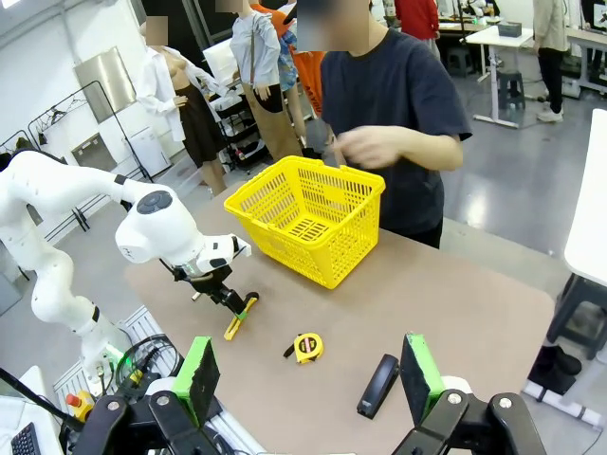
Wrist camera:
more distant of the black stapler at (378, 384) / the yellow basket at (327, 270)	the yellow basket
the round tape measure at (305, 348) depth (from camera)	684 millimeters
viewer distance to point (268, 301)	835 millimeters
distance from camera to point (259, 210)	944 millimeters
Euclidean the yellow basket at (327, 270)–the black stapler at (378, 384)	275 millimeters
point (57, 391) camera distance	964 millimeters
